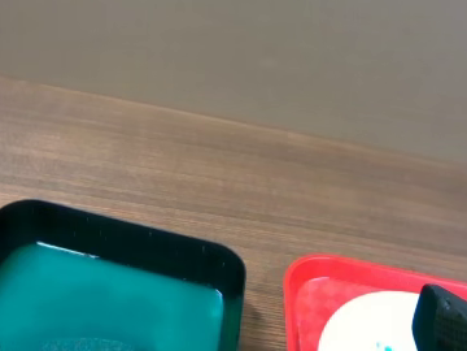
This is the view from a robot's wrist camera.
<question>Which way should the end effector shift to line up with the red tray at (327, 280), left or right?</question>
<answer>right</answer>
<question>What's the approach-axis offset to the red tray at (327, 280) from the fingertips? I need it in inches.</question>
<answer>8.1 inches</answer>
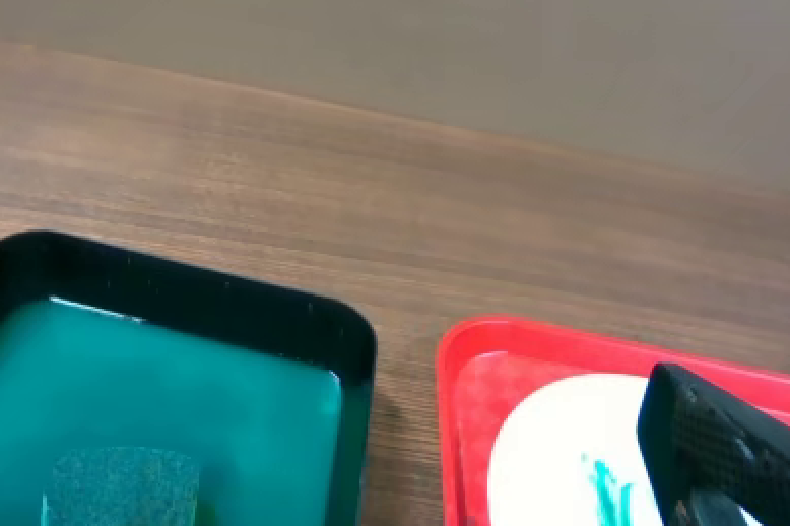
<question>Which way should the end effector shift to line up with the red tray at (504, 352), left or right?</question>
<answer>right</answer>
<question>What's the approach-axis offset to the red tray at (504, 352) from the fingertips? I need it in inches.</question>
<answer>8.2 inches</answer>
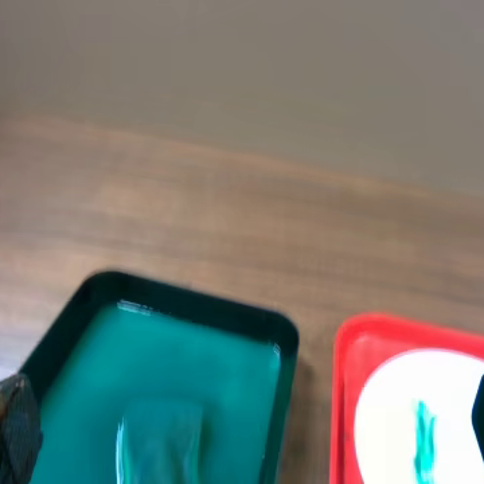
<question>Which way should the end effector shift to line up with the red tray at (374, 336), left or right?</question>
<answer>right</answer>
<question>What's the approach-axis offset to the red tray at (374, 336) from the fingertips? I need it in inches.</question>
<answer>10.2 inches</answer>
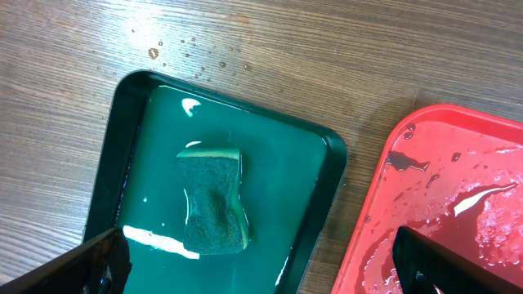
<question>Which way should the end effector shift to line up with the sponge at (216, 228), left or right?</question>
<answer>left</answer>
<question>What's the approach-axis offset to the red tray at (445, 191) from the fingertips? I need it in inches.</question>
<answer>5.1 inches</answer>
